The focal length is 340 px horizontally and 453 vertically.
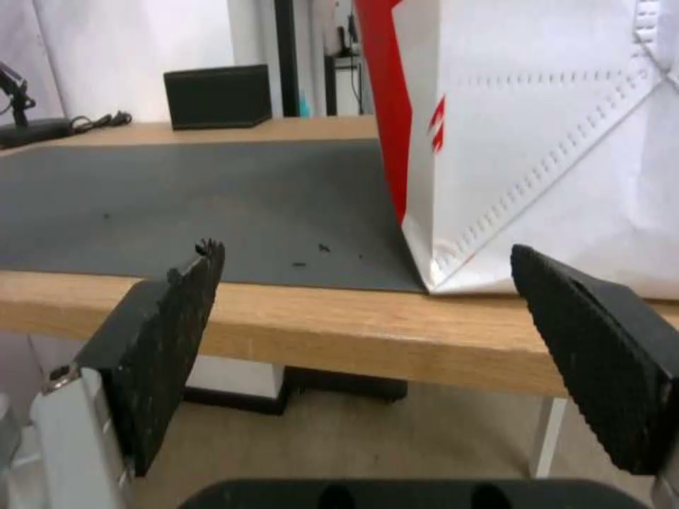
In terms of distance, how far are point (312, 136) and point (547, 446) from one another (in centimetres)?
90.5

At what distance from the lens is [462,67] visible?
20.0cm

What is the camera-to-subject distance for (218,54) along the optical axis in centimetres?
86.3

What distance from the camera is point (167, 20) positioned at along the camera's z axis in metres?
0.859

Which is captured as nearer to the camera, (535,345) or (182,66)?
(535,345)

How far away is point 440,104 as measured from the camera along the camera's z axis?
0.683 feet

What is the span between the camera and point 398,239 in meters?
0.319

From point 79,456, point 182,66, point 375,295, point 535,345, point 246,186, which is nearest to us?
point 79,456

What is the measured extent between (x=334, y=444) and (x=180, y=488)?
492 mm

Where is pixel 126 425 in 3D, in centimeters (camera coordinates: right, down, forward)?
(-4.7, 2.8, 7.6)

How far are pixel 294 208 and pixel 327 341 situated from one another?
0.175 metres

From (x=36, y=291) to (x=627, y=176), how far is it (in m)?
0.447

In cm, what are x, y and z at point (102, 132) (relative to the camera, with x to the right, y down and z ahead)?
(-58.3, -22.9, 84.3)

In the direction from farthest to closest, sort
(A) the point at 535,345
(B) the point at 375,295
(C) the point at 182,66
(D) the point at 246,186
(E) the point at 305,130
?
(C) the point at 182,66 → (E) the point at 305,130 → (D) the point at 246,186 → (B) the point at 375,295 → (A) the point at 535,345

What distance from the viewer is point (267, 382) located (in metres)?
1.225

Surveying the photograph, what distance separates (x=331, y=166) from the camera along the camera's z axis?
50.3 cm

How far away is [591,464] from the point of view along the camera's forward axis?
1.017m

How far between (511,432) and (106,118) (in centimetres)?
140.0

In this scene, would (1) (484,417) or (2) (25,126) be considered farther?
(1) (484,417)

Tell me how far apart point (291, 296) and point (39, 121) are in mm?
958

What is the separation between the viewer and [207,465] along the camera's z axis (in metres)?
1.124

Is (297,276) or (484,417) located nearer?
(297,276)

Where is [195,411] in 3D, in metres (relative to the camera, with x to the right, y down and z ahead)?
(-0.536, 0.437, 1.286)
